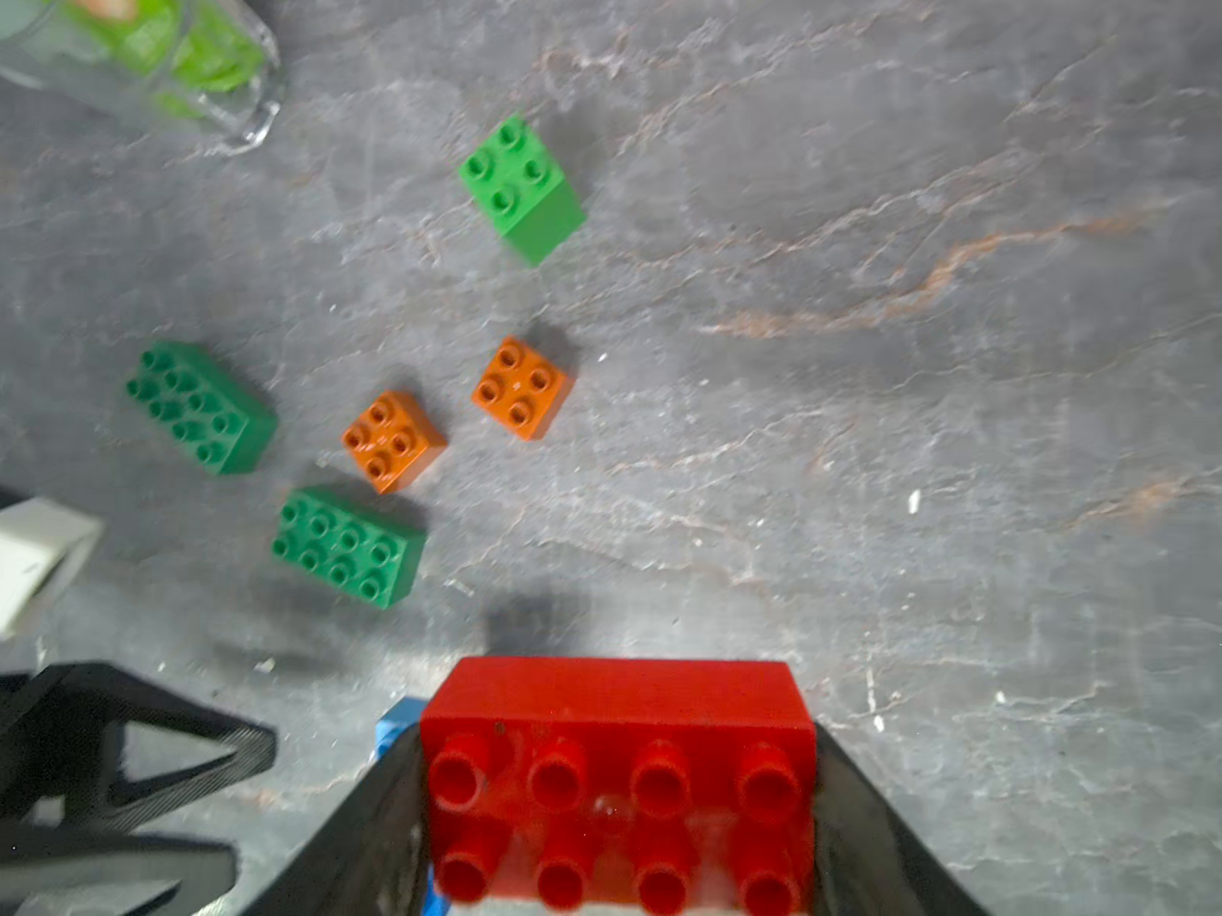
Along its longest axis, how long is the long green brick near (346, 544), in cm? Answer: 6.5 centimeters
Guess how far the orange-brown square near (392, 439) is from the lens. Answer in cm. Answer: 22.6 centimeters
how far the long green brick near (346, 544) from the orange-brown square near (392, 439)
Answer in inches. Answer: 2.0 inches
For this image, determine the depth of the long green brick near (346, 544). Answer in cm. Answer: 23.3 centimeters
